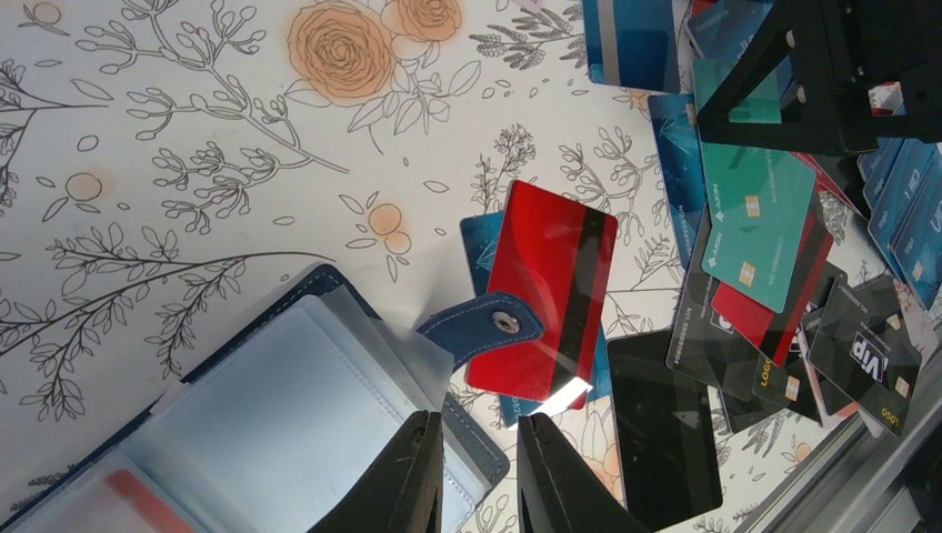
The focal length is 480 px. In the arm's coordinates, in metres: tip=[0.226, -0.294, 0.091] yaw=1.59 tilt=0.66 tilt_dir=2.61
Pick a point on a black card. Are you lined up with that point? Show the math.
Black card: pixel (662, 402)
Where the gripper would land, going straight down: (401, 391)
Error right in the picture ≈ 0.122 m
Error up in the picture ≈ -0.015 m
Picture right, in the arm's axes = (cos(yaw), sin(yaw)) = (cos(1.59), sin(1.59)) = (-0.019, 1.000)
Picture up, in the arm's axes = (-sin(yaw), cos(yaw)) = (-1.000, -0.019)
Move = error right * picture right + error up * picture up = 0.122 * (-0.019, 1.000) + (-0.015) * (-1.000, -0.019) = (0.013, 0.122) m
New position = tip + move = (0.226, -0.294) + (0.013, 0.122) = (0.239, -0.172) m
Distance to move = sqrt(0.013^2 + 0.122^2) = 0.123 m
Lined up (within 0.02 m)? 0.123 >= 0.02, so no
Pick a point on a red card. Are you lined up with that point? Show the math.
Red card: pixel (558, 233)
Where the gripper would land, going straight down: (401, 391)
Error right in the picture ≈ 0.069 m
Error up in the picture ≈ 0.059 m
Picture right, in the arm's axes = (cos(yaw), sin(yaw)) = (cos(1.59), sin(1.59)) = (-0.019, 1.000)
Picture up, in the arm's axes = (-sin(yaw), cos(yaw)) = (-1.000, -0.019)
Move = error right * picture right + error up * picture up = 0.069 * (-0.019, 1.000) + 0.059 * (-1.000, -0.019) = (-0.060, 0.068) m
New position = tip + move = (0.226, -0.294) + (-0.060, 0.068) = (0.166, -0.226) m
Distance to move = sqrt((-0.060)^2 + 0.068^2) = 0.091 m
Lined up (within 0.02 m)? 0.091 >= 0.02, so no
